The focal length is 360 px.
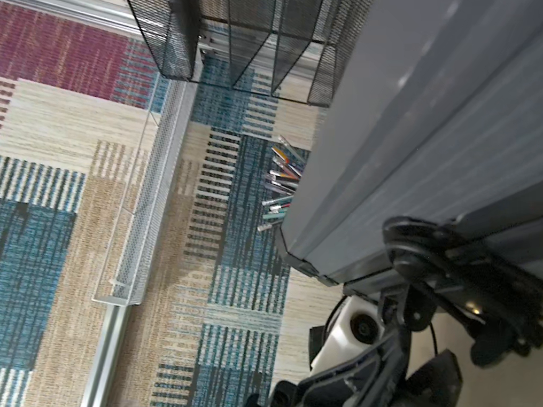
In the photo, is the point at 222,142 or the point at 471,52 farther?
the point at 222,142

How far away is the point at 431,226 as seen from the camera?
111 millimetres

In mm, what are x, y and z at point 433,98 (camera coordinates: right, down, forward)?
(33, -20, 70)

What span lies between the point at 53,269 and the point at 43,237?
57mm

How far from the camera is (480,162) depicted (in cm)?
7.2

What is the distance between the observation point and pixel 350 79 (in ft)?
0.313

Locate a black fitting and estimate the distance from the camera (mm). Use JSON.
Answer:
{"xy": [460, 273], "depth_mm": 109}

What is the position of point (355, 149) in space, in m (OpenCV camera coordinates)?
(0.026, -0.015, 0.109)

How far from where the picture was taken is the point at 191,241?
0.723 m

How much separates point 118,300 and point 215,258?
0.173 m

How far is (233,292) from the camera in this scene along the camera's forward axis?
2.320ft

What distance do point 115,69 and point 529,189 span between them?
831 millimetres

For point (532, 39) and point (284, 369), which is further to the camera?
point (284, 369)

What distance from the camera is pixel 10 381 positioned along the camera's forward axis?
2.157ft

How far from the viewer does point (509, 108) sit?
0.192 ft

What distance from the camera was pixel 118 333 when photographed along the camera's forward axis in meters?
0.659

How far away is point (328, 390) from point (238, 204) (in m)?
0.592

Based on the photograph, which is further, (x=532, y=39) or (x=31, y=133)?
(x=31, y=133)
